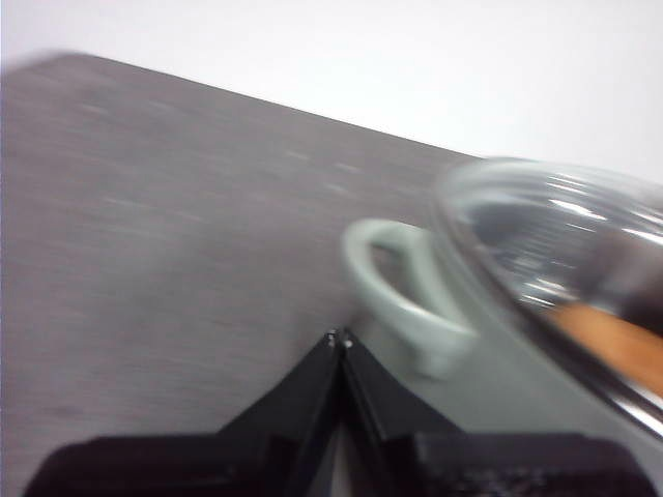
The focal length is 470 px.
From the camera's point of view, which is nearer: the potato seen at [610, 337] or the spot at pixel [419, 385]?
the spot at pixel [419, 385]

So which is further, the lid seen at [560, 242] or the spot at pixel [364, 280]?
the lid seen at [560, 242]

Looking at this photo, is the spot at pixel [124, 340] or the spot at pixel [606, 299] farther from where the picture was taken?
the spot at pixel [606, 299]

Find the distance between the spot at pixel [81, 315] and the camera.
284 mm

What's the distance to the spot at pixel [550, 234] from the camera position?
300 mm

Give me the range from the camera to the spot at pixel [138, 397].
250 mm

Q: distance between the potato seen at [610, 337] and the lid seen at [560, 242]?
66 mm

